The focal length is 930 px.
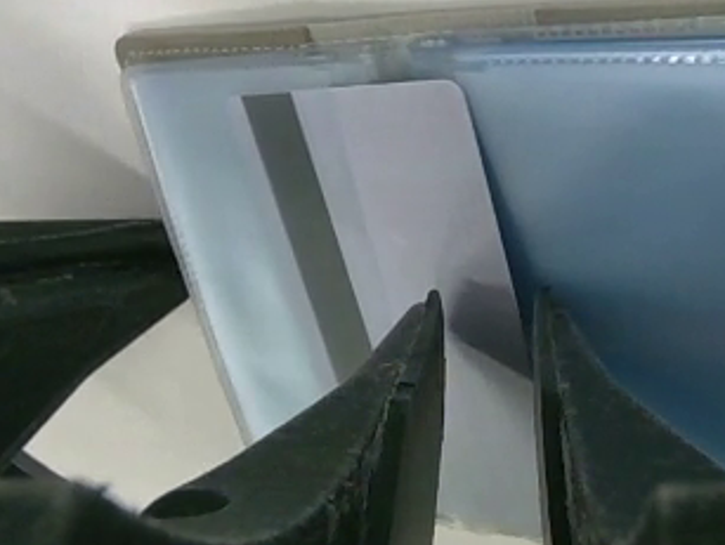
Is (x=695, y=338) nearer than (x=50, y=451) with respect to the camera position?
Yes

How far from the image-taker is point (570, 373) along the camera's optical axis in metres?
0.109

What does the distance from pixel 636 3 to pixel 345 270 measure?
2.90 inches

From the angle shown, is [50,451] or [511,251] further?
[50,451]

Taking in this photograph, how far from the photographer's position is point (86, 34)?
205mm

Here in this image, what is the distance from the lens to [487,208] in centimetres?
14.2

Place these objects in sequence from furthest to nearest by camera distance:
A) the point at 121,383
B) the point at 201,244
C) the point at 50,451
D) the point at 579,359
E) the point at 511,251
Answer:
the point at 50,451, the point at 121,383, the point at 201,244, the point at 511,251, the point at 579,359

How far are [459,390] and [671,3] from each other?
79 millimetres

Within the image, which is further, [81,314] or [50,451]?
[50,451]

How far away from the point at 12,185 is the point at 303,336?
0.369 ft

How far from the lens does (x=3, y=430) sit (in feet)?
0.679

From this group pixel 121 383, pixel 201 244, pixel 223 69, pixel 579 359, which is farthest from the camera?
pixel 121 383

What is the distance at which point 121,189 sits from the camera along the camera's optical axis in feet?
0.738

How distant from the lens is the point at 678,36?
0.112m

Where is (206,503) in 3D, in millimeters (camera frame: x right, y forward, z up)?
(-12, 79, -18)

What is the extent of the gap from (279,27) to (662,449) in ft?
0.350

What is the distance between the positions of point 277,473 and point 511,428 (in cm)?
8.4

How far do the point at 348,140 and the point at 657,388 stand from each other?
0.063 metres

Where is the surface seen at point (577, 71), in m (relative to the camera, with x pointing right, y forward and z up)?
(0.029, 0.122, 0.027)

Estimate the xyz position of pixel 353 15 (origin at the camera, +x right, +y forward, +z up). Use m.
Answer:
(-0.001, 0.153, 0.042)

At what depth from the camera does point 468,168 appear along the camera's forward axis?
0.141 metres

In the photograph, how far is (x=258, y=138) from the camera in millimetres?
167

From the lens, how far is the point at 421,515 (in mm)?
128
